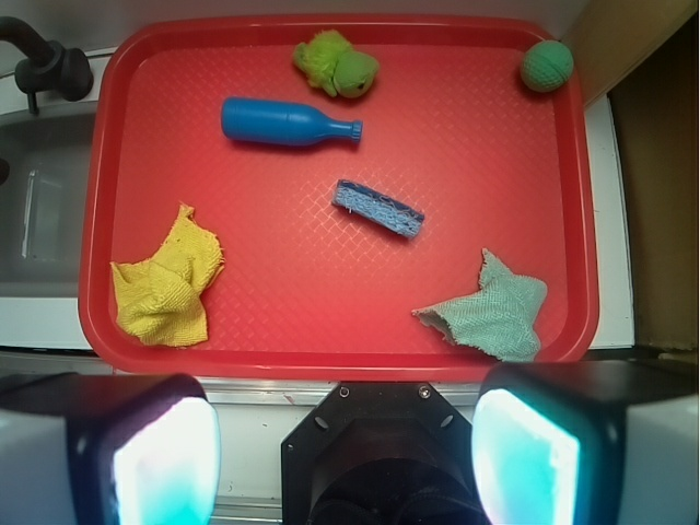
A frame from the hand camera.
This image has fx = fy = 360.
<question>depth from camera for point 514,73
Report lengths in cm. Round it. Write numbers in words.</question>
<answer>thirty-six centimetres</answer>
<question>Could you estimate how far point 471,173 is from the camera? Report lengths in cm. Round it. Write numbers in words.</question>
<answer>thirty-five centimetres</answer>
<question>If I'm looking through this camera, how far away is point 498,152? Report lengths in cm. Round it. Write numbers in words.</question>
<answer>thirty-five centimetres</answer>
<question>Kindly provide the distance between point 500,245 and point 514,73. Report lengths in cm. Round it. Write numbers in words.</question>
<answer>nineteen centimetres</answer>
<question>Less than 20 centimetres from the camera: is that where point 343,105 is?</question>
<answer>no</answer>
